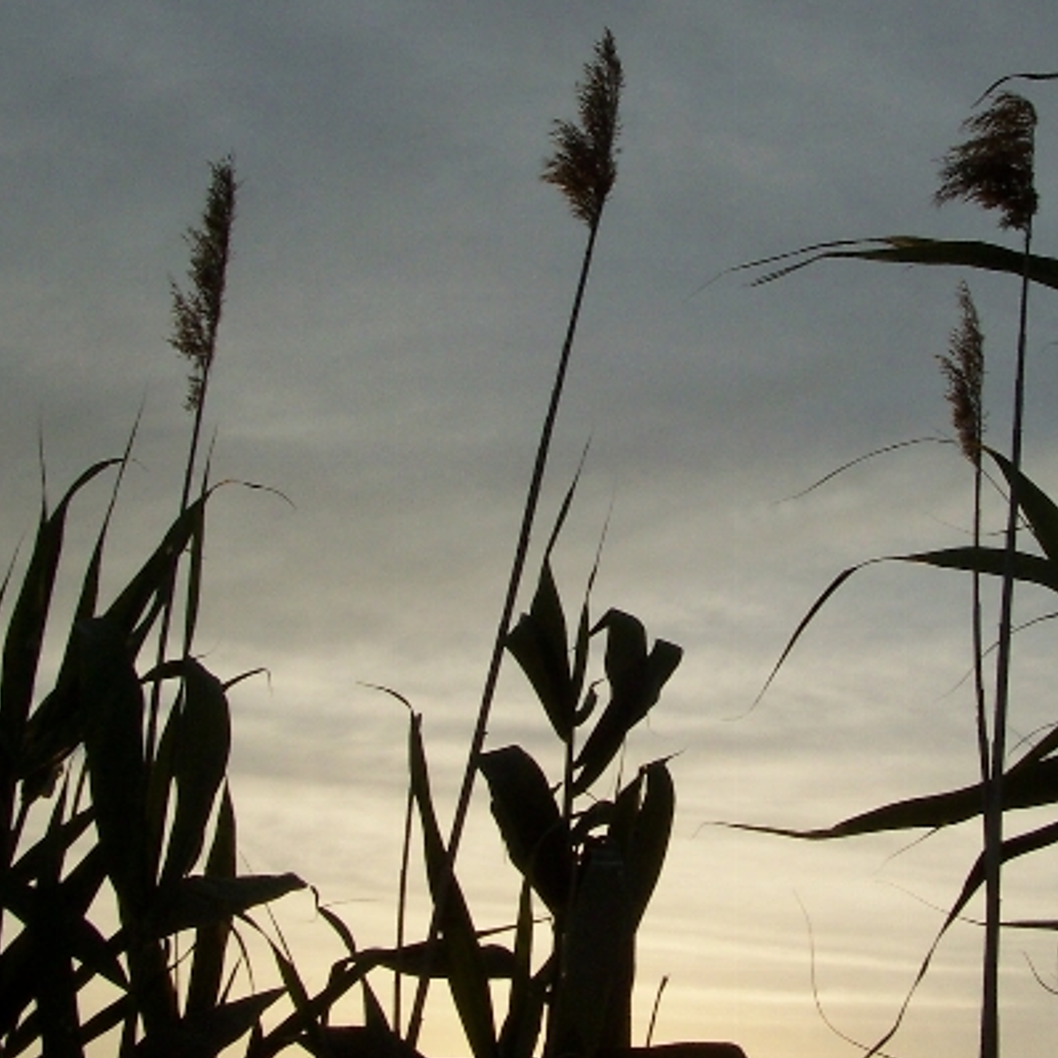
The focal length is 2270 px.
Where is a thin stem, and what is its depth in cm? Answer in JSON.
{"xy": [515, 584], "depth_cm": 298.7}
